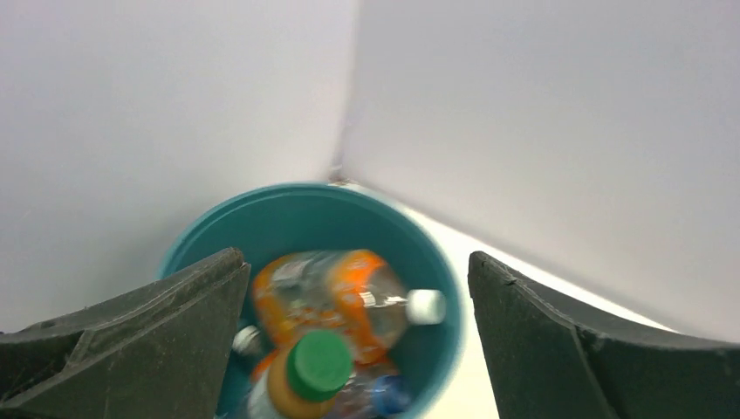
The estimated distance from the bin at column 305, row 196 to the white cap at column 426, row 307 is 16.3 centimeters.
The estimated distance from the surface at column 581, row 110 to the surface at column 110, row 17 is 55.9 centimeters.
The estimated distance from the surface at column 414, row 17 to the surface at column 199, row 362 is 57.6 centimeters.
The estimated distance from the surface at column 482, row 285 to the surface at column 418, row 247 is 23.2 centimeters.
The depth of the surface at column 199, row 362 is 10.8 centimeters.
The bin at column 305, row 196 is at a depth of 38.7 centimeters.
The depth of the white cap at column 426, row 307 is 32.3 centimeters.
The range from the camera to the surface at column 482, row 285 is 12.9 centimeters.
